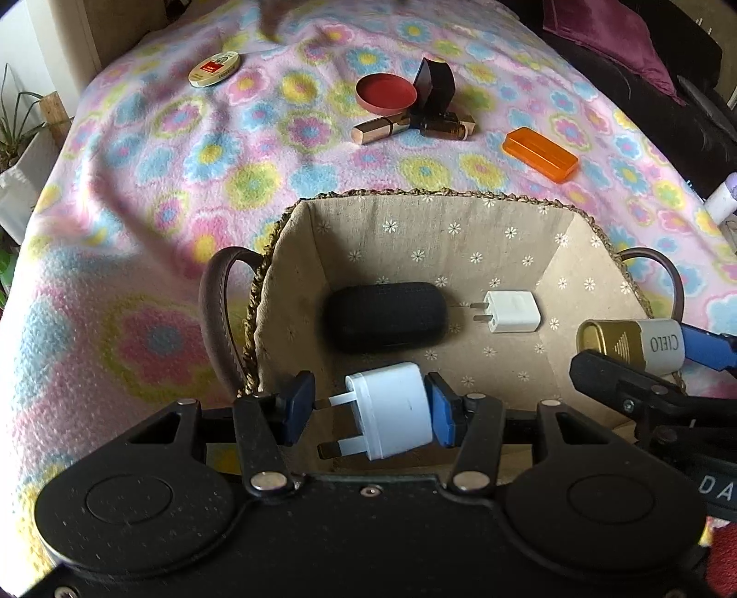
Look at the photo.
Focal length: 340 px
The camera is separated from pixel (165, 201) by 27.1 cm.
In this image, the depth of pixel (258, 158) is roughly 29.9 cm.
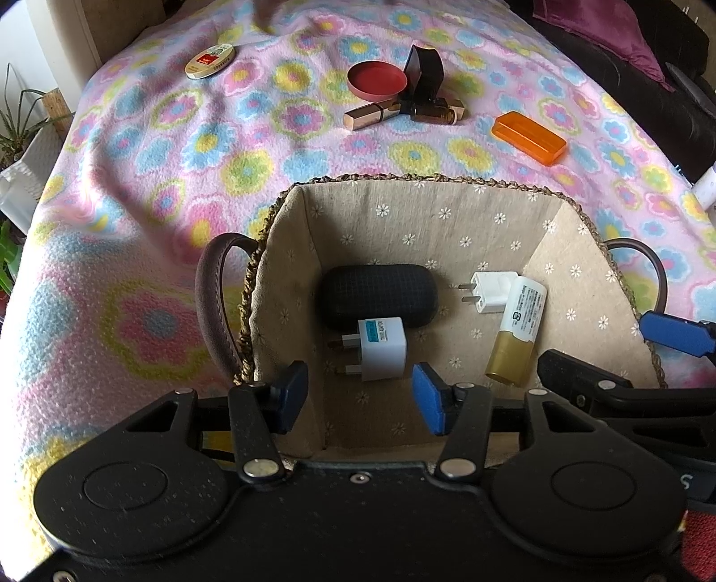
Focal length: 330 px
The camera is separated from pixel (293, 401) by 11.4 cm.
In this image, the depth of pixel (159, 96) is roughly 32.3 cm.
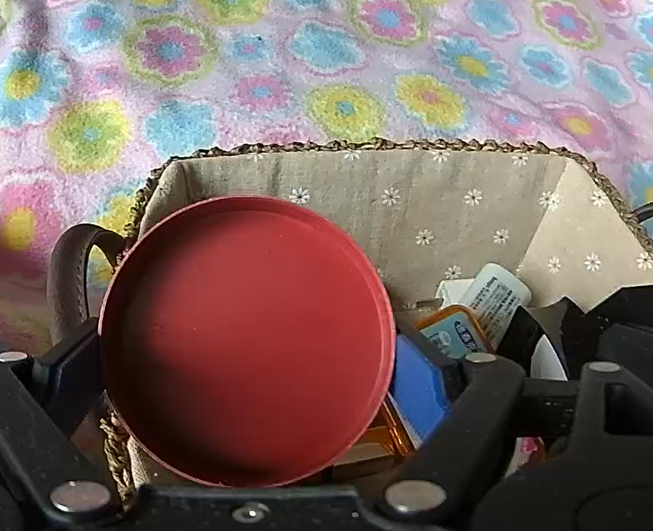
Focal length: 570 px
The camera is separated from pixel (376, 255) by 29.9 cm.
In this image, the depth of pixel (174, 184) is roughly 24.0 cm.
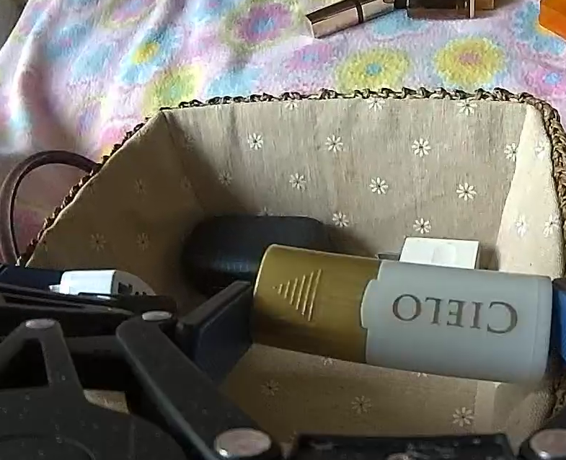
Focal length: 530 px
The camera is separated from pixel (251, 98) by 29.2 cm.
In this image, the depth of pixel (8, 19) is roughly 69.6 cm.
